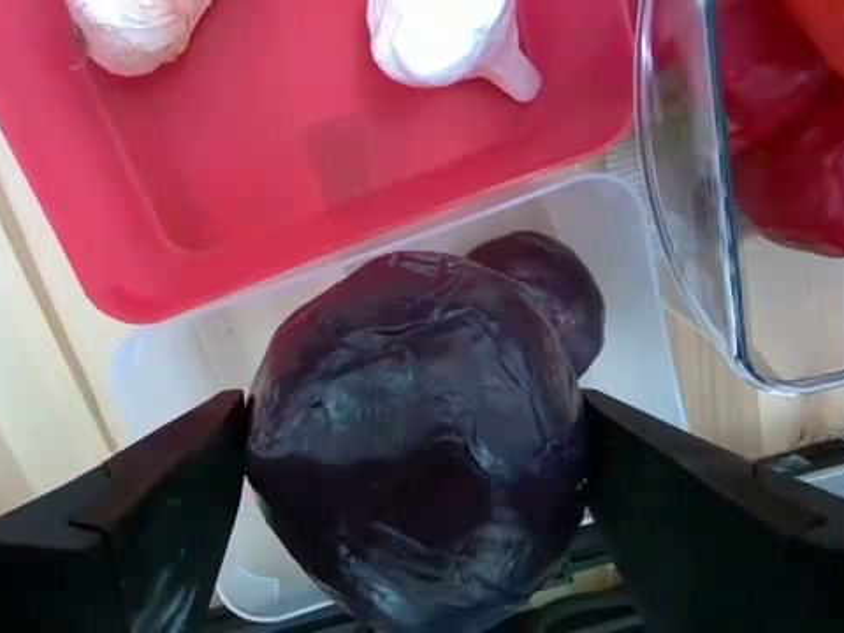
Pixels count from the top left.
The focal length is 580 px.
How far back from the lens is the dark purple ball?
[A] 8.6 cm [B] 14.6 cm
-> [A] 8.6 cm
